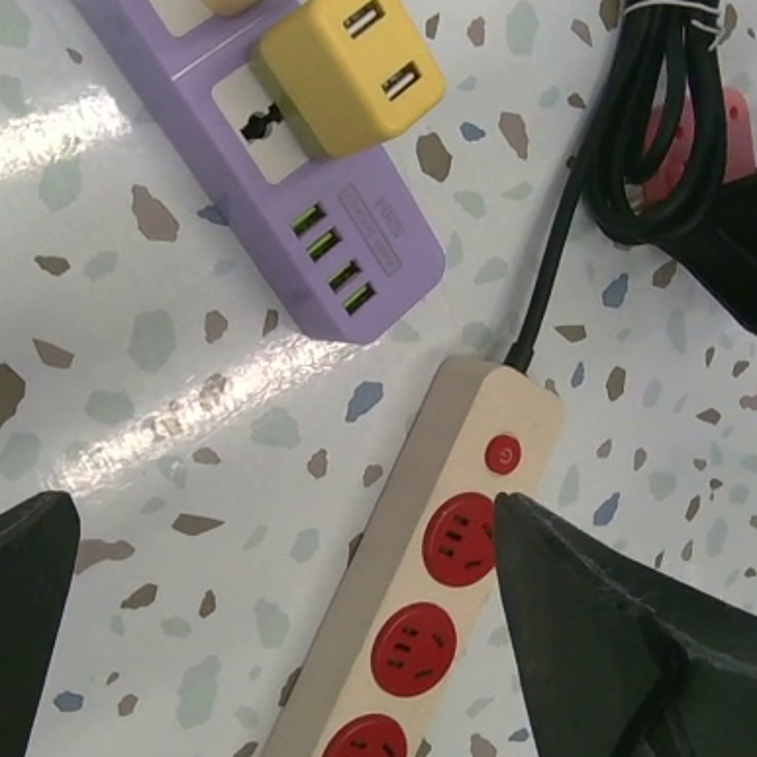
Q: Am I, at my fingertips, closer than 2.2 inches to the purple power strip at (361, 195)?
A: nope
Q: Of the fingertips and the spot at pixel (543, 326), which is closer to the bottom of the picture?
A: the fingertips
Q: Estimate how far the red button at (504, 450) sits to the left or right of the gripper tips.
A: right 3.0 inches
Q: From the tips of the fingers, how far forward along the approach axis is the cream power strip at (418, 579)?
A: about 2.0 inches
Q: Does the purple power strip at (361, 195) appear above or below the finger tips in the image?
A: above
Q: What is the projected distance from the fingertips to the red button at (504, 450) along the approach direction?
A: about 3.6 inches
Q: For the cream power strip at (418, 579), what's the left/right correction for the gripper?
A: right 1.7 inches
